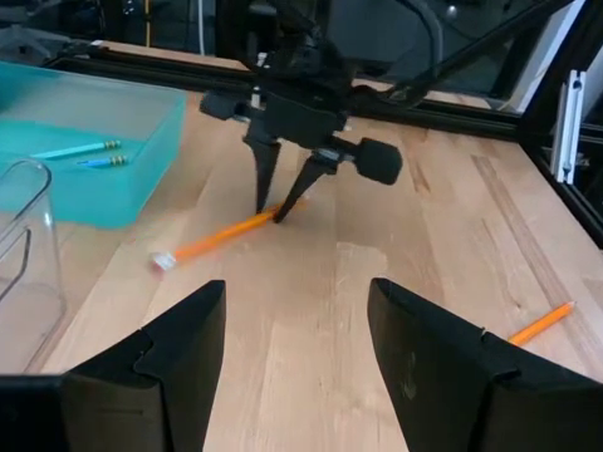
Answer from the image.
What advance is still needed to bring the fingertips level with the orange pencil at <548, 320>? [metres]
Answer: Around 0.19 m forward.
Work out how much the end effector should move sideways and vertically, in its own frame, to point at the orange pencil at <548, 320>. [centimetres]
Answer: It's 22 cm to the right and 13 cm down in the gripper's frame.
